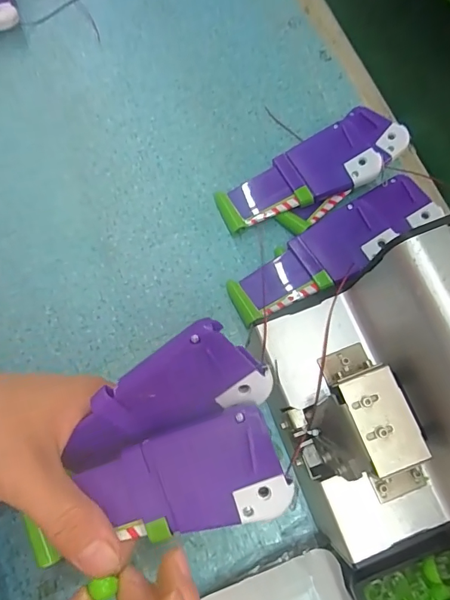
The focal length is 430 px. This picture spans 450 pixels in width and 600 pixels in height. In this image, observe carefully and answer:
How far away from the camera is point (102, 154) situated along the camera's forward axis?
362 mm

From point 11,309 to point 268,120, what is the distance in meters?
0.252

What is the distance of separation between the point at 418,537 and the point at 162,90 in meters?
0.370

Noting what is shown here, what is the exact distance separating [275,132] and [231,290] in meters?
0.144

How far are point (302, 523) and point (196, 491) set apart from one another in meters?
0.116

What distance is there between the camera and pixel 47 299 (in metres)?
0.314

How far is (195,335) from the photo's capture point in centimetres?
18.5

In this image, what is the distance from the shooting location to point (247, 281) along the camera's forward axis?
31.3 centimetres

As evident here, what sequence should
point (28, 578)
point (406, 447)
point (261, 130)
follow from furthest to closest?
point (261, 130)
point (28, 578)
point (406, 447)

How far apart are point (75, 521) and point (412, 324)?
174mm

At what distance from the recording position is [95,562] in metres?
0.180

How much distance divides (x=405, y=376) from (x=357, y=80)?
0.293 m

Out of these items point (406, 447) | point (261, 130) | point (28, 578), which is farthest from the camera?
point (261, 130)

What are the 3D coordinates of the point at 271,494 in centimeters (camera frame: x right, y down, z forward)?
(2.1, 8.8, 19.6)

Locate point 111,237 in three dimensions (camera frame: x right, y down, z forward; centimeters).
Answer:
(-8.6, -4.7, 32.9)

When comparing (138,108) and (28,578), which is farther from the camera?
(138,108)

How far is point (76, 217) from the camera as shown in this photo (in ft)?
1.106

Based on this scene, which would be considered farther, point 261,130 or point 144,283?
point 261,130

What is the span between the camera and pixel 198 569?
26.8cm

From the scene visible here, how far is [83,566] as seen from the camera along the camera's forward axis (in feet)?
0.590

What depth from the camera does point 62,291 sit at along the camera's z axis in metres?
0.316

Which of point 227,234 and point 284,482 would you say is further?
point 227,234

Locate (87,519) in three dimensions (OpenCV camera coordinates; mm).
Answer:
(-58, 93, 183)
